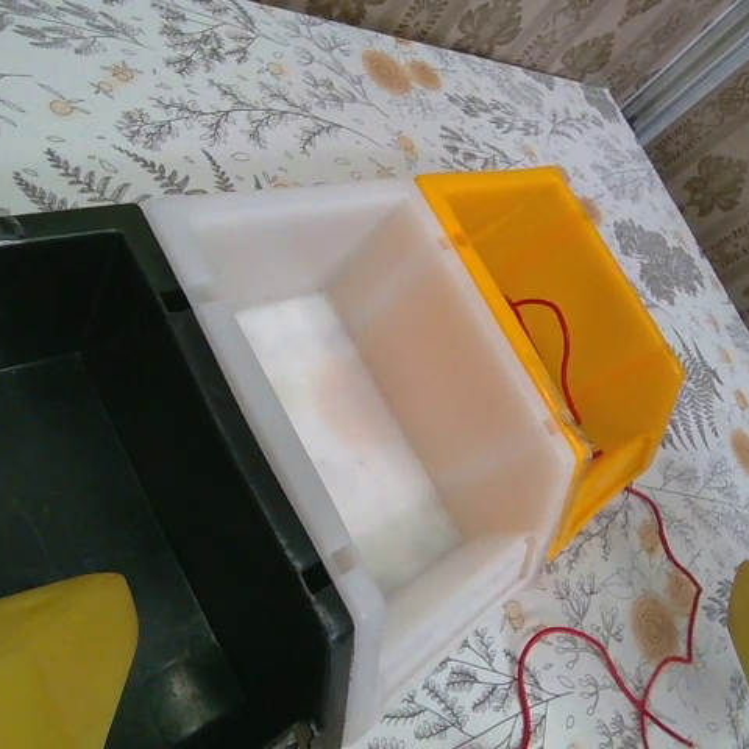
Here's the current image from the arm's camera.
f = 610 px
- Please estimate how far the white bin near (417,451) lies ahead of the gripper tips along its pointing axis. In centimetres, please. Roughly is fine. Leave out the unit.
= 18
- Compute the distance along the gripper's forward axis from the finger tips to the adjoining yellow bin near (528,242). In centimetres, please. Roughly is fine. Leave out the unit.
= 29
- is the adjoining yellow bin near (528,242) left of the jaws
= no
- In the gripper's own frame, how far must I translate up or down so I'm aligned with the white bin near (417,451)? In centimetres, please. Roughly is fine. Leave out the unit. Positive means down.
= 9
